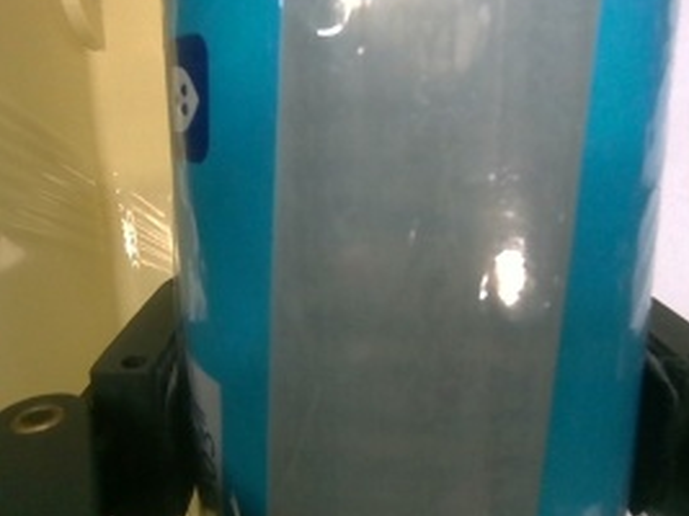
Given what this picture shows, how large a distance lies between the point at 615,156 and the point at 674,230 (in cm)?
31.4

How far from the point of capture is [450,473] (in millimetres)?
63

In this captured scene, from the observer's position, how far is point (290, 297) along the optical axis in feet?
0.201

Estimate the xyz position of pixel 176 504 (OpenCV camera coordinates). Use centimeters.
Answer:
(-2.3, 3.4, 7.6)

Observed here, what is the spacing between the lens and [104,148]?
0.292 metres

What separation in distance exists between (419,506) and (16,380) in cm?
16.4

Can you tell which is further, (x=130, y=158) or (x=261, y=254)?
(x=130, y=158)

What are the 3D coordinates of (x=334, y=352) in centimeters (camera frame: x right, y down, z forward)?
(-0.1, 1.0, 6.1)

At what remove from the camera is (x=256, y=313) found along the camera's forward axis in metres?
0.063

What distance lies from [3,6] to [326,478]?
0.760ft

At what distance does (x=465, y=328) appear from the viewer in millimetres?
61

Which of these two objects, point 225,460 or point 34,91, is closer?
point 225,460

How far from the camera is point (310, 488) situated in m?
0.064

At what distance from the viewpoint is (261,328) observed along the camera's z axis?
63mm

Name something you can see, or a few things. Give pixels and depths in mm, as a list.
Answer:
- roll (411, 279): 59 mm

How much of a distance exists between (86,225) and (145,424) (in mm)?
217

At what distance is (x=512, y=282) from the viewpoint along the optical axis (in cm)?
6.1
